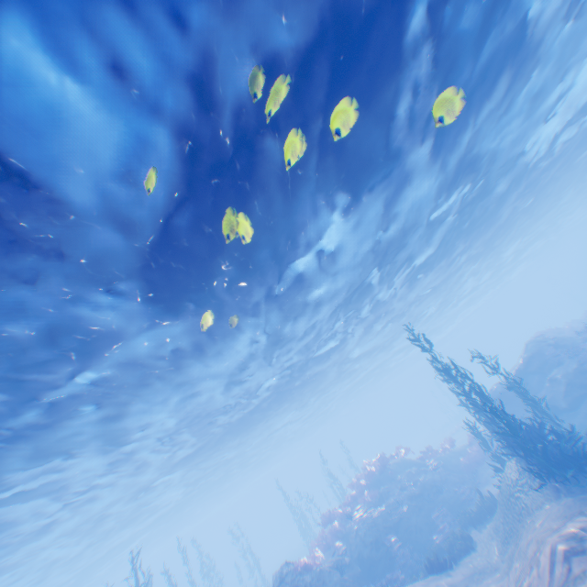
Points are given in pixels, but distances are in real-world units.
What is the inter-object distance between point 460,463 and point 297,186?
75.5 feet

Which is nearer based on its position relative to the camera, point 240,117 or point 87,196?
point 87,196

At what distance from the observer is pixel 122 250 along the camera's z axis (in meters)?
7.56

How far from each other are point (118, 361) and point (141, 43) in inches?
377

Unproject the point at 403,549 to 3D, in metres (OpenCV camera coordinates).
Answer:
(5.67, 13.26, 15.18)

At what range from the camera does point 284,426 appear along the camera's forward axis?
127 feet

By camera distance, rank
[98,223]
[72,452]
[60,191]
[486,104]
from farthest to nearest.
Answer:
[72,452]
[486,104]
[98,223]
[60,191]

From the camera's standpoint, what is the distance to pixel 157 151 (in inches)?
249

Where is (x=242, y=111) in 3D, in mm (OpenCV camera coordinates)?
(-1160, -4148, 6688)

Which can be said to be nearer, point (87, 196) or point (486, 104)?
point (87, 196)

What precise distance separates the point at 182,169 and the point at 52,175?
2.45m

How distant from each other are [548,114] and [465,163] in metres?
5.75

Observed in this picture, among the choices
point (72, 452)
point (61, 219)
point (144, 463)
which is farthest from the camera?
point (144, 463)

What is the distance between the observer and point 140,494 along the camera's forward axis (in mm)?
24734

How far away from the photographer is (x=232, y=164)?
7.50 meters

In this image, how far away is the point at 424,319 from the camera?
3781 centimetres

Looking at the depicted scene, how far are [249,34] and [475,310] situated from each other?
70365 mm

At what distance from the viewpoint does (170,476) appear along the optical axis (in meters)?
25.6

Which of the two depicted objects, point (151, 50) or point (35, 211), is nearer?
point (151, 50)

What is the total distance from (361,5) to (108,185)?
6.78 m

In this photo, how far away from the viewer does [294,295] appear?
14.3 metres

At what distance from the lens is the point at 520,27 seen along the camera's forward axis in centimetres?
955

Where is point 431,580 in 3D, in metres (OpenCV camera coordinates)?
(5.10, 10.60, 10.85)
